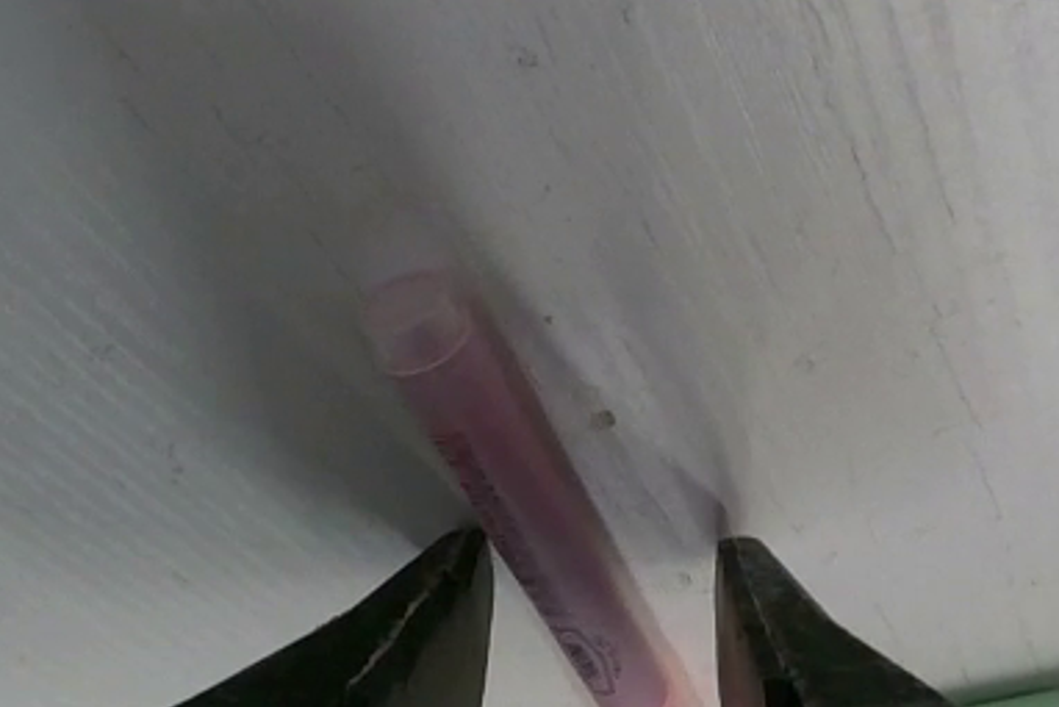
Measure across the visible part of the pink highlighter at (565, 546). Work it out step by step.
Actual span ≈ 1.4 cm
Edges: (516, 578), (603, 523)
Span in the image = √((603 - 516)² + (578 - 523)²) = 103 px
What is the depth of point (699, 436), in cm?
13.9
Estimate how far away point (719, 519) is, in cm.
15.0
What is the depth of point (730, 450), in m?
0.142
